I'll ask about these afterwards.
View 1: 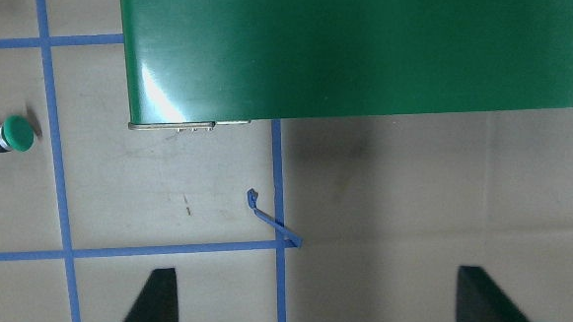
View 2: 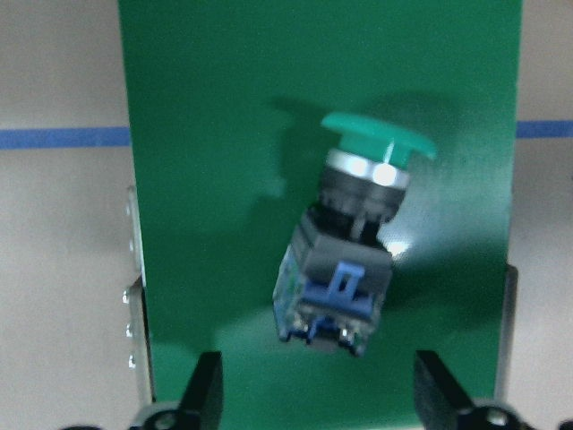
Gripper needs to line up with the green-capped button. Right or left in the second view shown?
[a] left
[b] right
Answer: b
